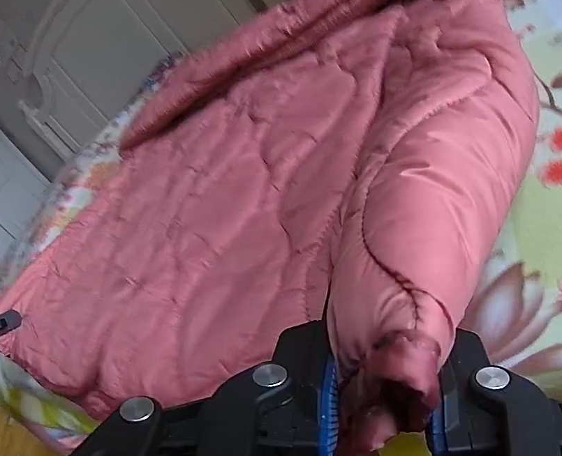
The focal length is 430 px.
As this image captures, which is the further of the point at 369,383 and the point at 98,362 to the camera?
the point at 98,362

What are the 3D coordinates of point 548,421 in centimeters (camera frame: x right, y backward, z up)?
(4.3, -5.8, -3.5)

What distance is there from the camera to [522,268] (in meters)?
0.138

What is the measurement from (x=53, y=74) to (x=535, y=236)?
2096 mm

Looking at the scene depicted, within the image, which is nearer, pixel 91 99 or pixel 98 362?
pixel 98 362

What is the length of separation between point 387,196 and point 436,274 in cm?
2.9

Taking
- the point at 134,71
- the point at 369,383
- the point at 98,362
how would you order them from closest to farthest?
the point at 369,383
the point at 98,362
the point at 134,71

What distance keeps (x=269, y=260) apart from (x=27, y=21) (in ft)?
6.597

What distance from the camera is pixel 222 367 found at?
0.587 feet

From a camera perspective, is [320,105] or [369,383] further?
[320,105]

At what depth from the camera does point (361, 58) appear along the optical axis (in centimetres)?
28.1

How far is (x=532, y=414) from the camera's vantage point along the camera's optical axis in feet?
0.199

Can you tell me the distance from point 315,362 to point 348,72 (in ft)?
0.785

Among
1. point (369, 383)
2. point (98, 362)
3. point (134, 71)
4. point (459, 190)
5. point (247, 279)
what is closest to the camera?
point (369, 383)

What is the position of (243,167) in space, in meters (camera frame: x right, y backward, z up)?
(-0.026, -0.292, 0.040)

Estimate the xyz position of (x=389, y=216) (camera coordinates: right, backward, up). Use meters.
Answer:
(0.029, -0.111, 0.003)

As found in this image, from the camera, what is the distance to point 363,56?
283 millimetres

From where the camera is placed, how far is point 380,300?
0.315 feet

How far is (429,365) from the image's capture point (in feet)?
0.251

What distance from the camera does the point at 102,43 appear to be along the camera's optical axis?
1.535 meters

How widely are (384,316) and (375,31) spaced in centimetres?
26.8

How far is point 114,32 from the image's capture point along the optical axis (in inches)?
58.51

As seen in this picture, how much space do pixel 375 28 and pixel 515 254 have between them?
229 mm
